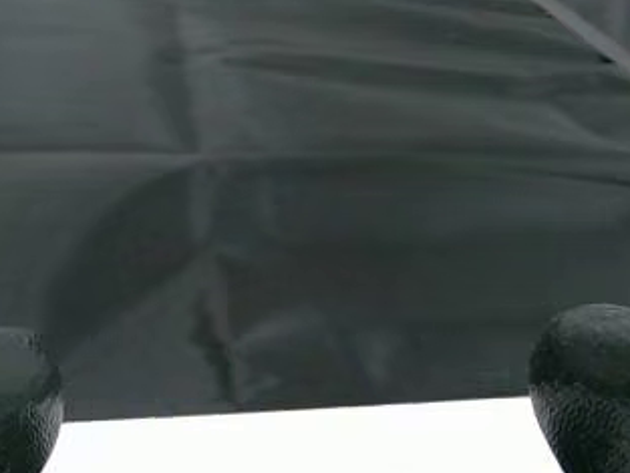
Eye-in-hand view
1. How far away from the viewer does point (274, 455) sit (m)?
It's roughly 0.182m from the lens.
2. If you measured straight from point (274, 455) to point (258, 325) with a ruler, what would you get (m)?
The distance is about 0.064m.
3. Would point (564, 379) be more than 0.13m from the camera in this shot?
No
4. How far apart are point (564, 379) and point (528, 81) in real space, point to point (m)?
Approximately 0.395m.
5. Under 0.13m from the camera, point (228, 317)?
No
